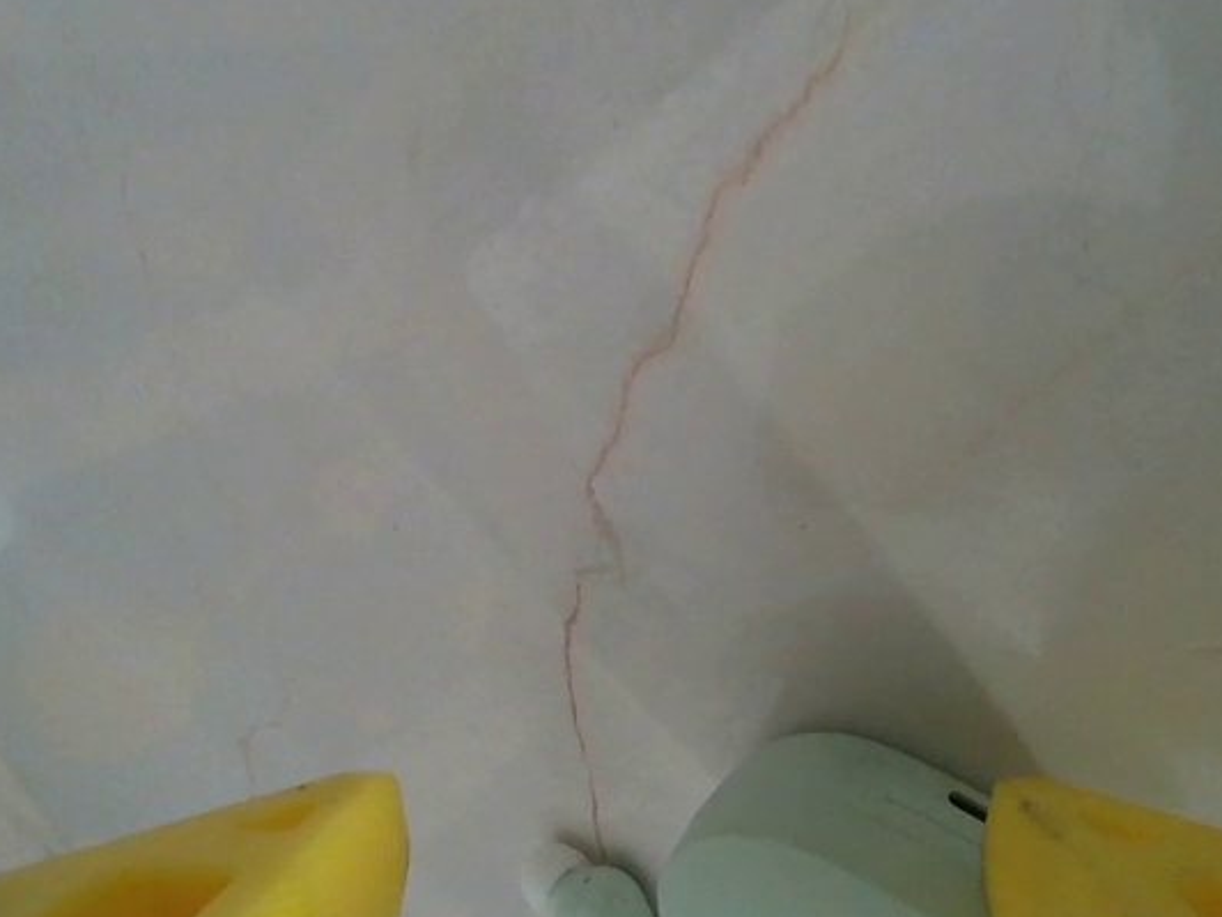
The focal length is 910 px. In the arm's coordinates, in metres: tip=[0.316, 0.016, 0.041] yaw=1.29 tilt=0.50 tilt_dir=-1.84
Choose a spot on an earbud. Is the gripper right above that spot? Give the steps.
Earbud: pixel (598, 906)
Spot straight below the gripper: (801, 666)
Gap right in the picture ≈ -0.030 m
Gap up in the picture ≈ -0.055 m
Picture right, in the arm's axes = (cos(yaw), sin(yaw)) = (cos(1.29), sin(1.29)) = (0.277, 0.961)
Picture up, in the arm's axes = (-sin(yaw), cos(yaw)) = (-0.961, 0.277)
Move = gap right × picture right + gap up × picture up = -0.030 × (0.277, 0.961) + (-0.055) × (-0.961, 0.277) = (0.045, -0.044) m
Target = tip + move = (0.316, 0.016) + (0.045, -0.044) = (0.361, -0.028) m
Length of the move = √(0.045² + (-0.044)²) = 0.063 m
Lined up (within 0.02 m)? 0.063 ≥ 0.02, so no
